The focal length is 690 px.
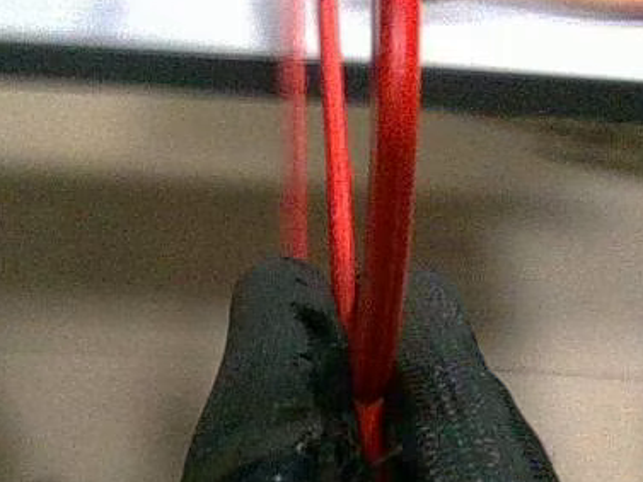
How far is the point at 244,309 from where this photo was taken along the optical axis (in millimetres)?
75

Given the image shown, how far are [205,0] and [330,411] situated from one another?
0.416ft

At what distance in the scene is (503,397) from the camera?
0.07 metres

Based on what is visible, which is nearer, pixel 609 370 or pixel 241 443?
pixel 241 443

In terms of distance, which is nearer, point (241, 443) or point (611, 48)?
point (241, 443)

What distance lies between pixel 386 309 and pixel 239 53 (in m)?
0.10

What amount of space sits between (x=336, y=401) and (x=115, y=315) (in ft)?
2.69

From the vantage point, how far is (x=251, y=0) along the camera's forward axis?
0.531 feet

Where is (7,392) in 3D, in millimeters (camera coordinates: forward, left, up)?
(829, 392, -190)

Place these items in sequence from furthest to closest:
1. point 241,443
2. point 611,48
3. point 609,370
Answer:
point 609,370 → point 611,48 → point 241,443

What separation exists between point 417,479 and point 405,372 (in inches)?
0.42

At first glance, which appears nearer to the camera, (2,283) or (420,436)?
(420,436)

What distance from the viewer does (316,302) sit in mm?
74

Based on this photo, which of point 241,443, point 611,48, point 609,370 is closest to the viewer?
point 241,443

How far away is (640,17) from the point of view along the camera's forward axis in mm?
165

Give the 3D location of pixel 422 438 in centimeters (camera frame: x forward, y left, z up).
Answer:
(6.1, -0.9, -1.8)

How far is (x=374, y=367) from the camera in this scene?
67mm

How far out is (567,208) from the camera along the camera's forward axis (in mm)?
857

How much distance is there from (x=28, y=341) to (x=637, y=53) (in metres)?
0.82

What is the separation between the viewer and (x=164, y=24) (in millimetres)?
157

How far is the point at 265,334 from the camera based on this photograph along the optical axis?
0.227ft

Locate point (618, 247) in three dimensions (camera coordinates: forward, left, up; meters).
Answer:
(0.853, -0.366, -0.009)
